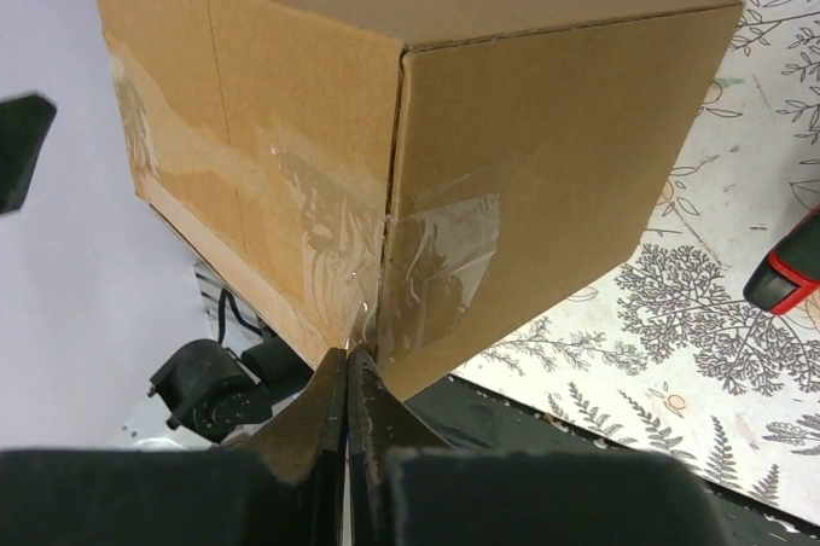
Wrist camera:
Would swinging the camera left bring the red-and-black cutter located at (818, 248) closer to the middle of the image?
no
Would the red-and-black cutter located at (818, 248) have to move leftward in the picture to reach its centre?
yes
